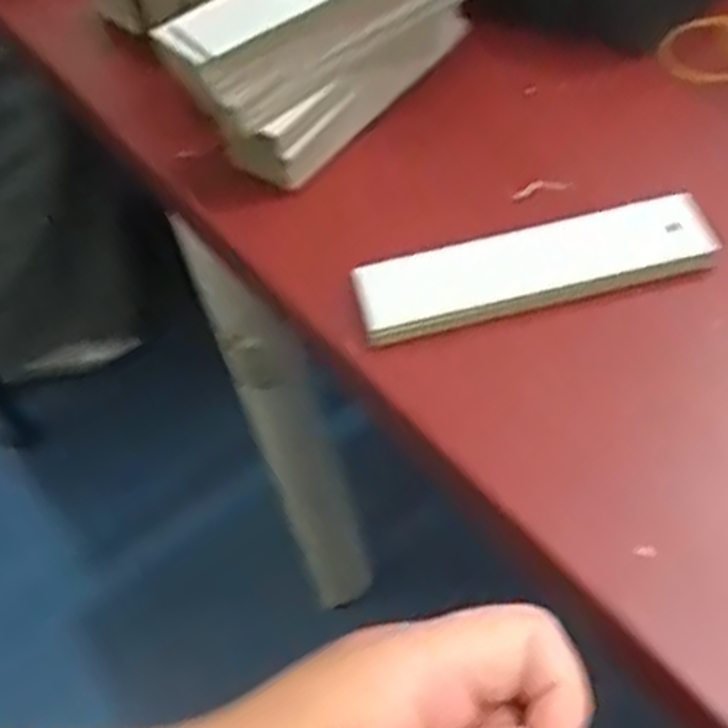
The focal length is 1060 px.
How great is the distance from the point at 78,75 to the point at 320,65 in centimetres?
26.2

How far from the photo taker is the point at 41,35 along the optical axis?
0.593 m

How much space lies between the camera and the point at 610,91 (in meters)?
0.445

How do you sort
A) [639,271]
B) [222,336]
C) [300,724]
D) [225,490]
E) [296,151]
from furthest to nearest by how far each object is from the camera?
[225,490] > [222,336] > [296,151] > [639,271] > [300,724]

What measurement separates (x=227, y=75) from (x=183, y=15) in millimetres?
40

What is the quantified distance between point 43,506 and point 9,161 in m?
0.537

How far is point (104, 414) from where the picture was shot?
59.32 inches

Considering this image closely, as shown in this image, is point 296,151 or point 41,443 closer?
point 296,151

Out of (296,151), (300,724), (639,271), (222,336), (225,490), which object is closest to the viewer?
(300,724)

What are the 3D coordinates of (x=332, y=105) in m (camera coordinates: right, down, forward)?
(-0.013, -0.106, 0.435)

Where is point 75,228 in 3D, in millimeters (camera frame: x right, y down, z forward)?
(-347, -164, 1306)

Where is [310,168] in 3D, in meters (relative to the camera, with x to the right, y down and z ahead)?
(-0.022, -0.081, 0.441)

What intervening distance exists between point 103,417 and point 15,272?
0.830 ft

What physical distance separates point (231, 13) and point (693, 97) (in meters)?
0.195

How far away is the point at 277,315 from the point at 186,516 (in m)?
0.573

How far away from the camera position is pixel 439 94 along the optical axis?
45.9 centimetres

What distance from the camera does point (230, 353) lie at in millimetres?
865

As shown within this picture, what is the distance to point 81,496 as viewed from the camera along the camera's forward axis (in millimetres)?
1509

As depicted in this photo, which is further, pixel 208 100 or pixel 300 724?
pixel 208 100

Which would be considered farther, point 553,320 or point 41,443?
point 41,443

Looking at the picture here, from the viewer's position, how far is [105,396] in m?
1.513

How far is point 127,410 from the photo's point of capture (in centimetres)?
150.4

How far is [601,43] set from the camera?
47.4 centimetres
